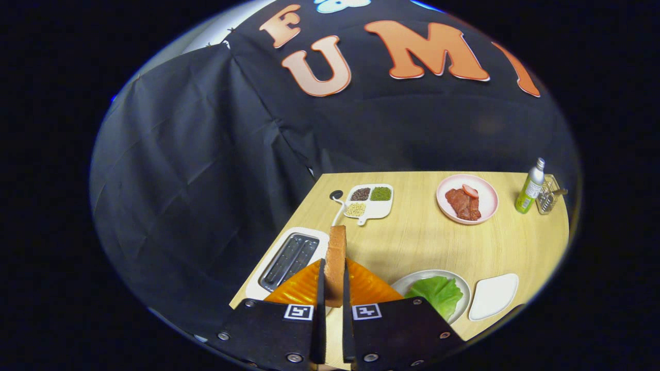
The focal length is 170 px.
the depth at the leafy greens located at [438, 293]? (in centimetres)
22.4 cm.
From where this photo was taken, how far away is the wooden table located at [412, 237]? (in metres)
0.396 m.
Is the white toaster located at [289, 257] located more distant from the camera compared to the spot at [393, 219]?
No.
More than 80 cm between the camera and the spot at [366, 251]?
No.
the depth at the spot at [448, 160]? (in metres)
0.578 m.
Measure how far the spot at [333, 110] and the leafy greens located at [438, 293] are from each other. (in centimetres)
84.2 cm.
